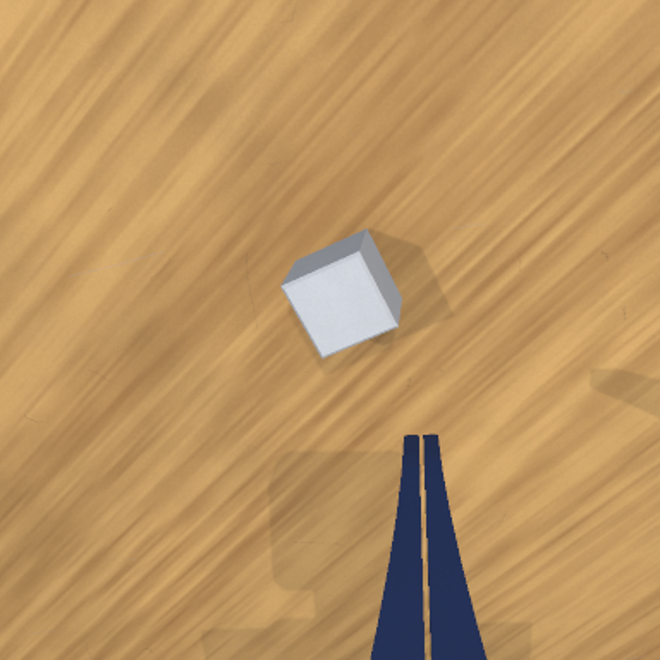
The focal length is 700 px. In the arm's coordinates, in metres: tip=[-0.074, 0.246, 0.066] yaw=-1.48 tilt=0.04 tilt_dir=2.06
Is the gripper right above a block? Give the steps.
Block: pixel (342, 294)
Where the gripper would land: (426, 312)
Error right in the picture ≈ -0.023 m
Error up in the picture ≈ 0.015 m
Picture right, in the arm's axes = (cos(yaw), sin(yaw)) = (cos(-1.48), sin(-1.48)) = (0.091, -0.996)
Picture up, in the arm's axes = (-sin(yaw), cos(yaw)) = (0.996, 0.091)
Move = error right × picture right + error up × picture up = -0.023 × (0.091, -0.996) + 0.015 × (0.996, 0.091) = (0.013, 0.024) m
Target = tip + move = (-0.074, 0.246) + (0.013, 0.024) = (-0.061, 0.270) m
Distance to move = √(0.013² + 0.024²) = 0.027 m
Lined up (within 0.02 m)? 0.027 ≥ 0.02, so no
